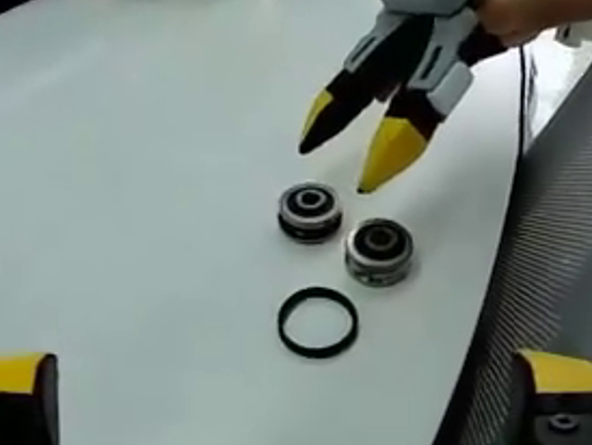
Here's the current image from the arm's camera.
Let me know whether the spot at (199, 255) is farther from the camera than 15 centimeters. Yes
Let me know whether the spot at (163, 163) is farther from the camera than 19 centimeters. Yes
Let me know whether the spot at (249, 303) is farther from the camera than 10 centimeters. Yes
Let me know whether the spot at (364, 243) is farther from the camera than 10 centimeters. Yes
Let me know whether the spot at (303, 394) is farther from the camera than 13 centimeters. Yes
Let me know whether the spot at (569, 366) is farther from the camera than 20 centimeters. No
